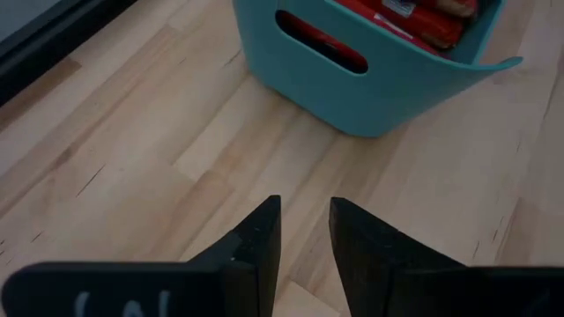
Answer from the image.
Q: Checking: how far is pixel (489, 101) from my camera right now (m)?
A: 0.276
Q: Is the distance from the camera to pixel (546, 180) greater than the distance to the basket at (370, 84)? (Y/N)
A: Y
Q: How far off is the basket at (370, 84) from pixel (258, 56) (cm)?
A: 8.5
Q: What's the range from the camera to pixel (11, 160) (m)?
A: 0.201
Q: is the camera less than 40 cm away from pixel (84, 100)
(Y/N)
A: Y
